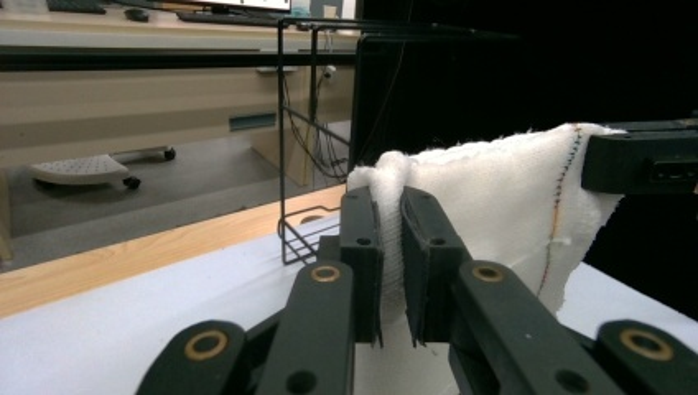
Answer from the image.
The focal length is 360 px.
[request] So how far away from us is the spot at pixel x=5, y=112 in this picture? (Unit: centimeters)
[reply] 103.4cm
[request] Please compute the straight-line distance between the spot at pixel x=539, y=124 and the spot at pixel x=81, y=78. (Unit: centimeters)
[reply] 150.2cm
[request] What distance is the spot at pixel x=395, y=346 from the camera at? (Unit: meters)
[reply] 0.092m
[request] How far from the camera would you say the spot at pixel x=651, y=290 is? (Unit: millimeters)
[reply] 1106mm
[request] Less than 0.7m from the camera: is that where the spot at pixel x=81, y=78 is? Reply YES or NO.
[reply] NO
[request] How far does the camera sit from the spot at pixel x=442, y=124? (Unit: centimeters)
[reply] 157.3cm
